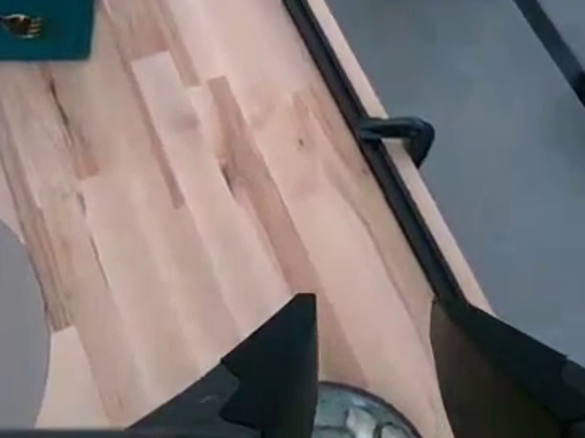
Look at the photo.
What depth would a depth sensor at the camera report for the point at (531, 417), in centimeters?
6.3 cm
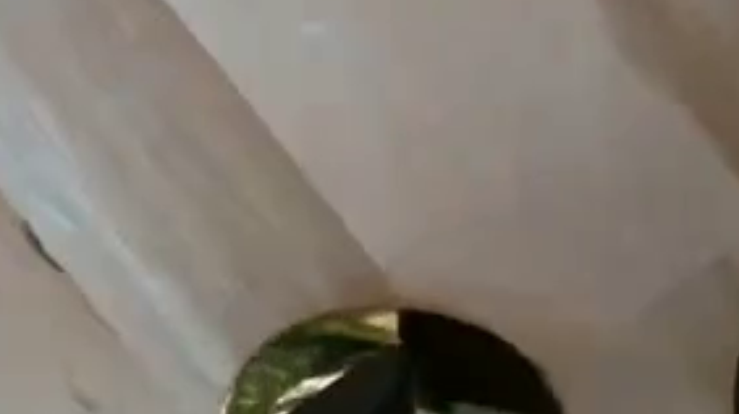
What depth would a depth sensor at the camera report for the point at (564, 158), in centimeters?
10.7 cm
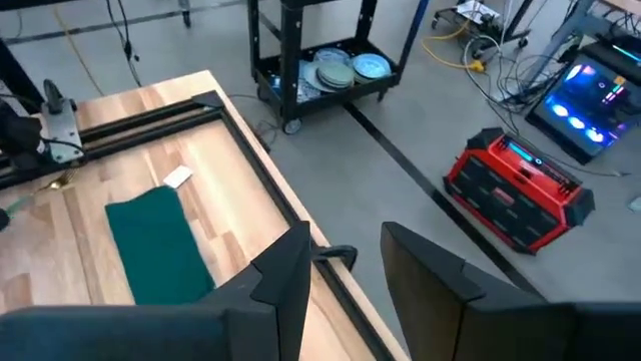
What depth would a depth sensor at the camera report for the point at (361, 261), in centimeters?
146.1 cm
